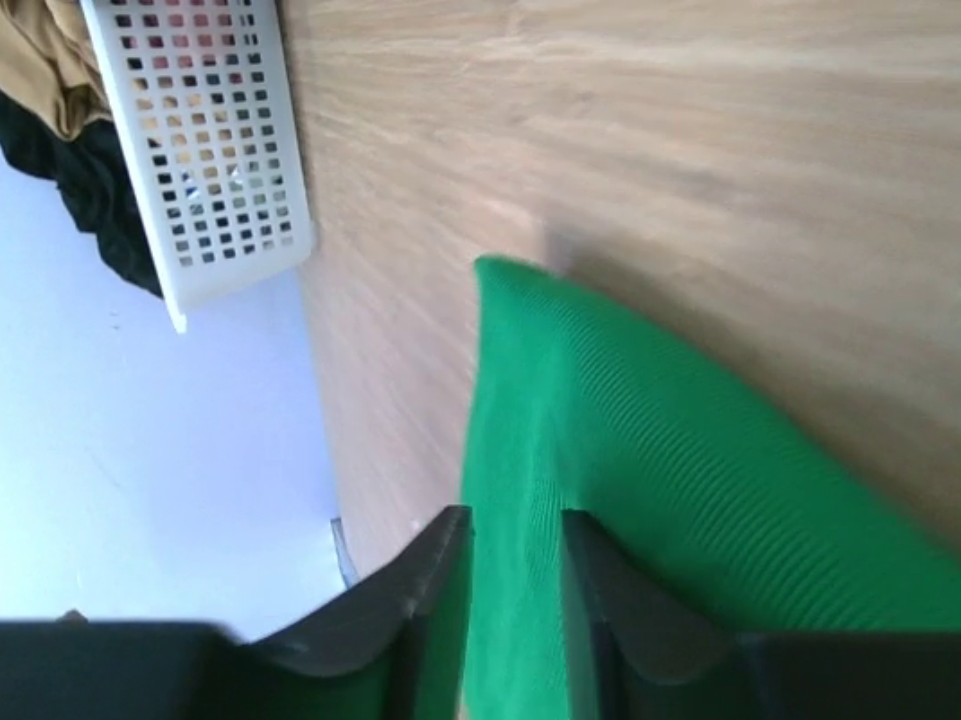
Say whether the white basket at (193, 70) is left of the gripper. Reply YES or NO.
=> YES
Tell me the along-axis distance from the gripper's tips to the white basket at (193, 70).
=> ~13.5 inches
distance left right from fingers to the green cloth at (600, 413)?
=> 0.7 inches to the right
